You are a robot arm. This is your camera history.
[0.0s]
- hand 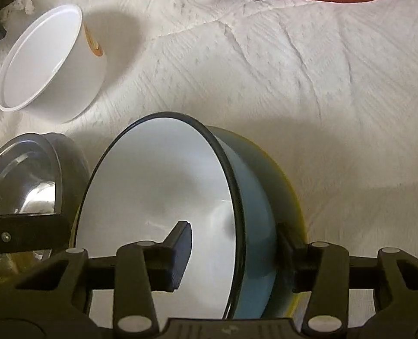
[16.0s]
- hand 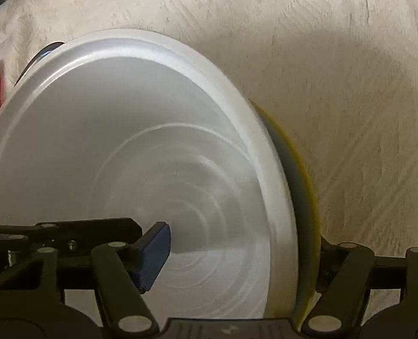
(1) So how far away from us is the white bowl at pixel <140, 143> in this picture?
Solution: About 15.2 centimetres
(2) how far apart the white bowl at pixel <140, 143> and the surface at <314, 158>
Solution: About 9.9 centimetres
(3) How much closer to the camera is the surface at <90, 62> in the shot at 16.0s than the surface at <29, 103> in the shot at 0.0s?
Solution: 18.1 centimetres
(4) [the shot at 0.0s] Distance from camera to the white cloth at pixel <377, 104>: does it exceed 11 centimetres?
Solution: Yes
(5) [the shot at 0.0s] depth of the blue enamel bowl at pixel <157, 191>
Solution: About 18.4 centimetres
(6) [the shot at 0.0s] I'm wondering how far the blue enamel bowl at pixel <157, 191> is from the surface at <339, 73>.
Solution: About 18.2 centimetres
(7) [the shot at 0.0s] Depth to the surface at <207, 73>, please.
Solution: About 30.7 centimetres
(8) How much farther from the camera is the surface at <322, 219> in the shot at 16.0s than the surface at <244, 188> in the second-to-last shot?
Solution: 6.0 centimetres
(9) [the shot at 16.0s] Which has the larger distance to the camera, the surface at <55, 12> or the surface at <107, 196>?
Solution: The surface at <55, 12>
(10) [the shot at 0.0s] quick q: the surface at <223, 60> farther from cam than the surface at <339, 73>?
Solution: Yes
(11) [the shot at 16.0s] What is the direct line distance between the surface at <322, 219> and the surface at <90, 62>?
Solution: About 14.2 centimetres
